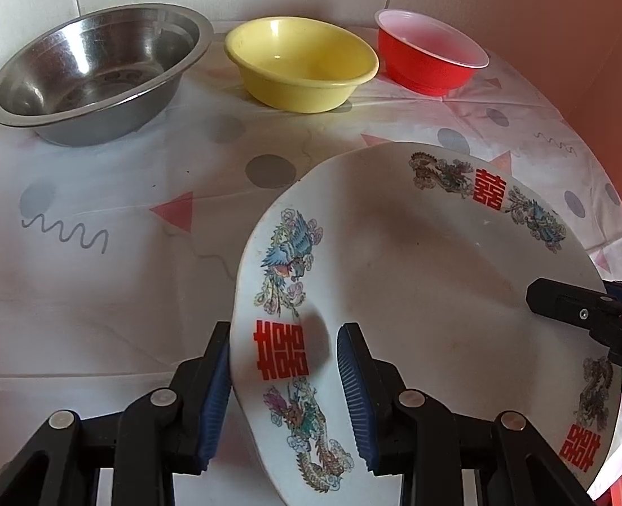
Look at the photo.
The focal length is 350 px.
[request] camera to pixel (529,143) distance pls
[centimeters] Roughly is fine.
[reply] 29 cm
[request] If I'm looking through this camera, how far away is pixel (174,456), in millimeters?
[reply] 63 mm
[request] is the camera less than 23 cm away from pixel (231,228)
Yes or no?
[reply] yes
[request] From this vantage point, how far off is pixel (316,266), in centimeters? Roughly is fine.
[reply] 14 cm
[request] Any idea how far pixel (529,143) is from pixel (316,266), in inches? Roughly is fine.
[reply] 11 in
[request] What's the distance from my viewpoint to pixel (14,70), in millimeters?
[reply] 165 mm
